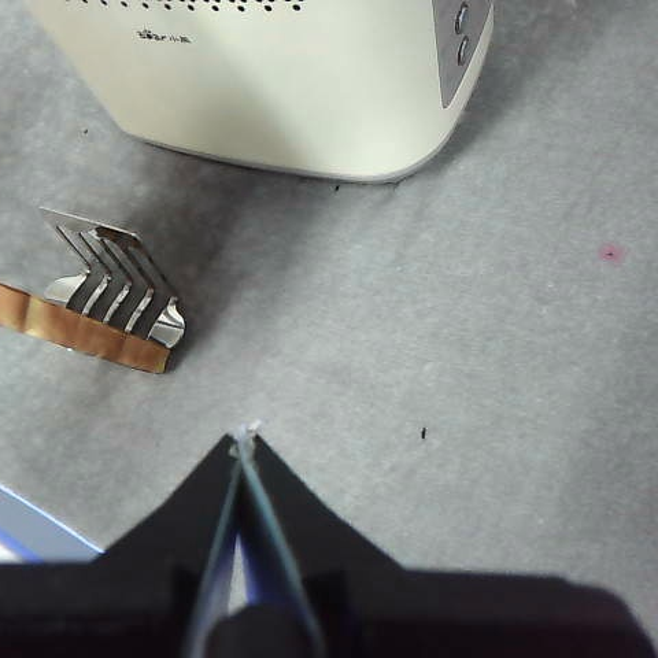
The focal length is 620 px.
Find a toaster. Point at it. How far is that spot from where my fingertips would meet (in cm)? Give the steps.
Where the fingertips would meet: at (251, 446), depth: about 13.4 cm
Toaster: at (343, 89), depth: about 29.8 cm
Ahead = object depth - fingertip depth = 29.8 - 13.4 = 16.4 cm
Right of the fingertips: about 4.4 cm
Down from the fingertips: about -14.0 cm
Total distance = sqrt(ahead^2 + right^2 + down^2) = sqrt(16.4^2 + 4.4^2 + (-14.0)^2) = 22.0 cm
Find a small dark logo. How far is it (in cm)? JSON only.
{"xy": [148, 34], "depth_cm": 31.3}
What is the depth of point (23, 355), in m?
0.423
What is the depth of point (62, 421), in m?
0.392
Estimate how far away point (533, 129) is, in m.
0.361
